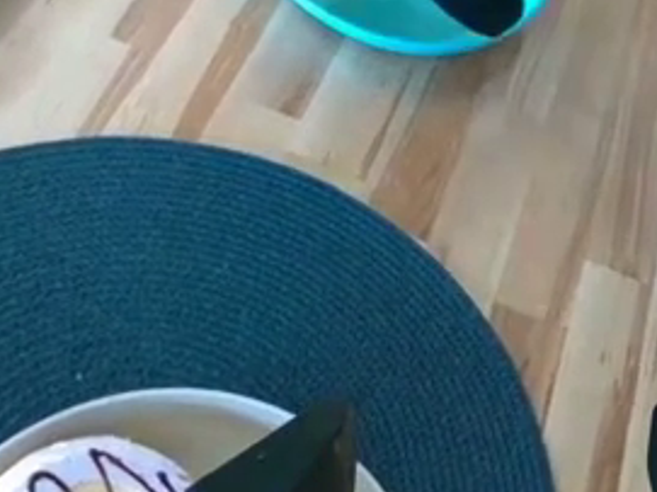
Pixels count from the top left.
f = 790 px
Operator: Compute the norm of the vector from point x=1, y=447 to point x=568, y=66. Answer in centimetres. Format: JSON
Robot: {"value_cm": 40.6}
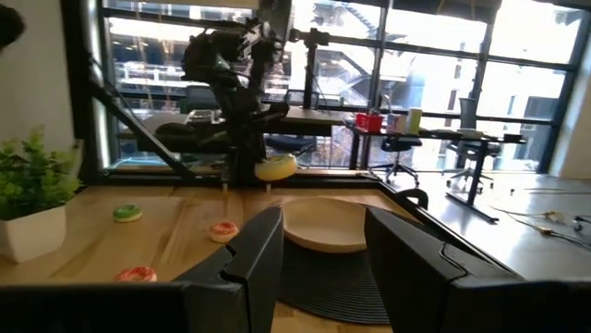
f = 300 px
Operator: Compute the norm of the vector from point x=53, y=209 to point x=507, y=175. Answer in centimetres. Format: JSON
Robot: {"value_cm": 519.6}
